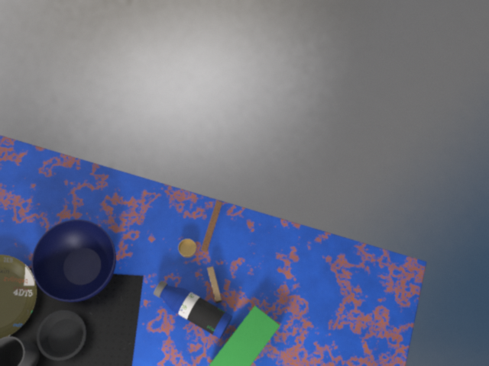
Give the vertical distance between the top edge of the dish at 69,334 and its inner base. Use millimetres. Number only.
26
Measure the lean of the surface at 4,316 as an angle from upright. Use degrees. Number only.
90
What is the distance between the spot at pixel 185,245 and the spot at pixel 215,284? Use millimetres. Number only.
106
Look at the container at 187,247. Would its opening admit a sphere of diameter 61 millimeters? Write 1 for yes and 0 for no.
0
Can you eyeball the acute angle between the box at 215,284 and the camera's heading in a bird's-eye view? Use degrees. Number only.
16
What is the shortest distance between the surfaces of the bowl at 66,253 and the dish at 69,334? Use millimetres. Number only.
19
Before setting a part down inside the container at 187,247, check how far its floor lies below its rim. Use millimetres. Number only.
14
